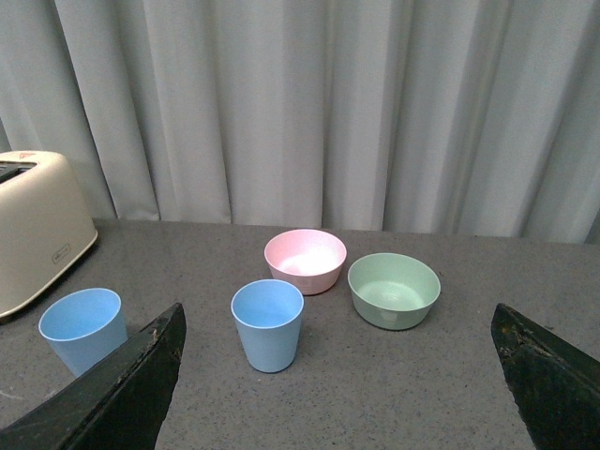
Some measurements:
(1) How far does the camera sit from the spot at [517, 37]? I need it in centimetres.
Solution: Looks like 54.7 centimetres.
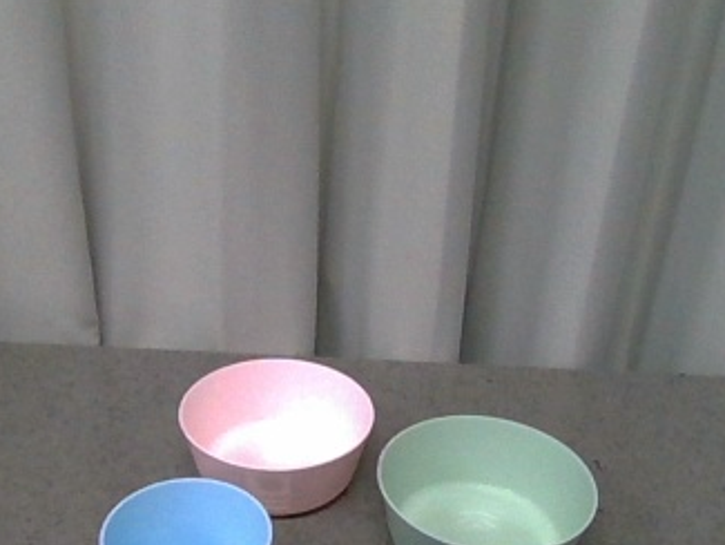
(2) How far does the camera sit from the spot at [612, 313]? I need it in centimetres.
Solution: Looks like 71.8 centimetres.
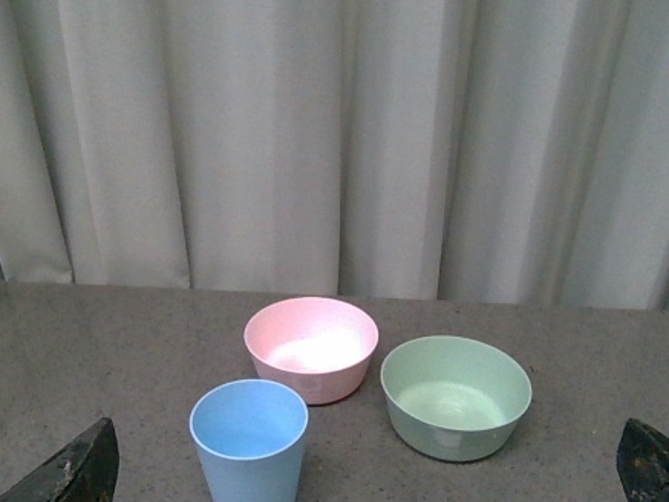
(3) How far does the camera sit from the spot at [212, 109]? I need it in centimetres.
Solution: Looks like 61.6 centimetres.
